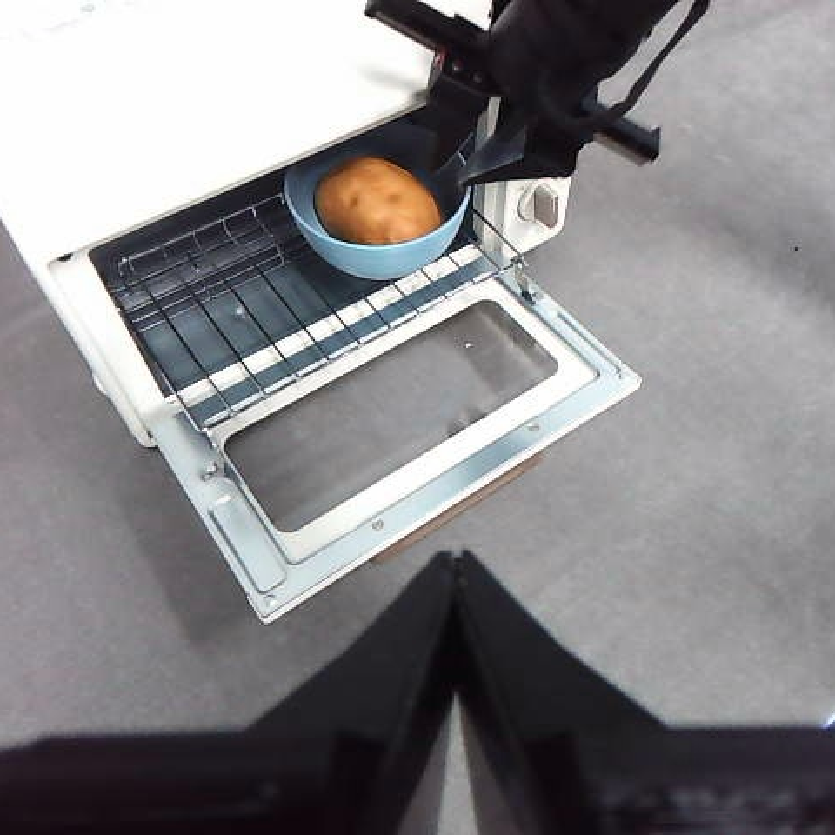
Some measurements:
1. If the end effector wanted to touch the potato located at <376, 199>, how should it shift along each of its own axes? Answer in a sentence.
From the current fingertip position, the potato located at <376, 199> is reached by moving 5.1 cm to the left, 2.5 cm up and 42.8 cm forward.
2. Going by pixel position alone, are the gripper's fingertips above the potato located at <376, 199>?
No.
